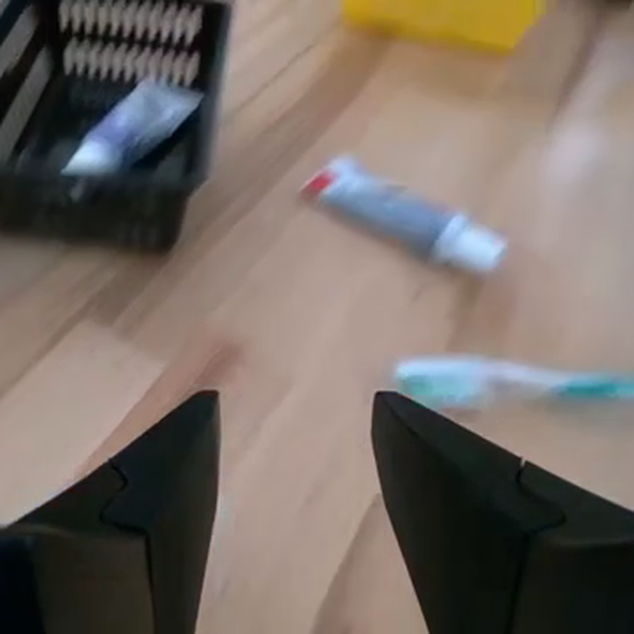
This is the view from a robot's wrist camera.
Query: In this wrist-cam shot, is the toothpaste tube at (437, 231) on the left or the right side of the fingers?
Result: Going by the photo, right.
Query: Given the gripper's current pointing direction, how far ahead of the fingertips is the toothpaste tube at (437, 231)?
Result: 0.167 m from the fingertips.
